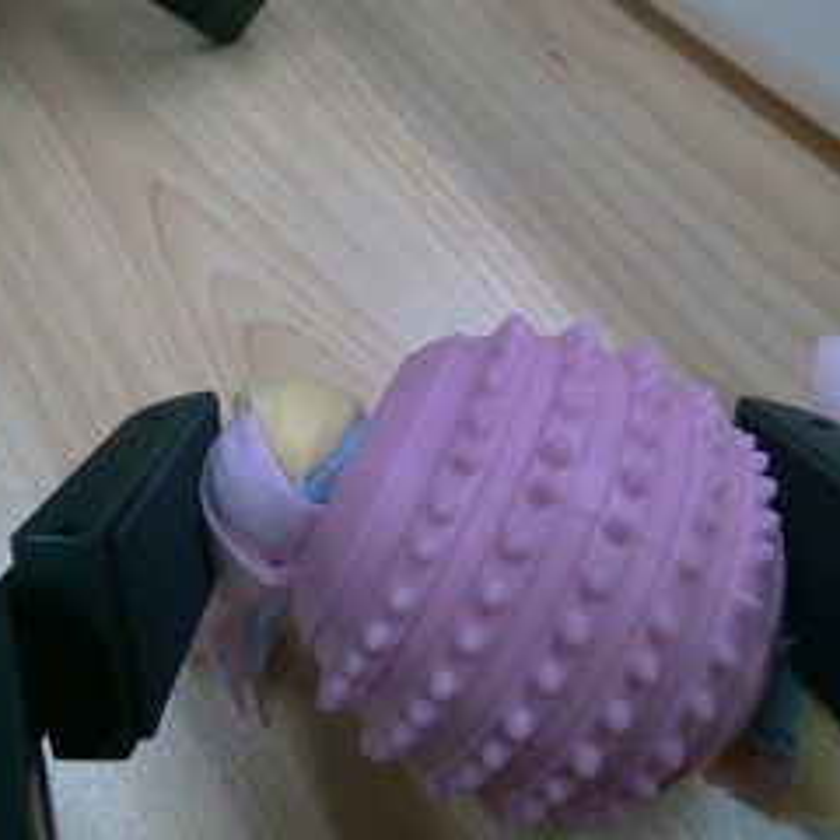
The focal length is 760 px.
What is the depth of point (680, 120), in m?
0.187
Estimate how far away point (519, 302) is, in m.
0.159
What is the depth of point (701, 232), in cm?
17.0
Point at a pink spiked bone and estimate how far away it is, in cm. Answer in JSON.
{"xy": [533, 568], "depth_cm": 6.8}
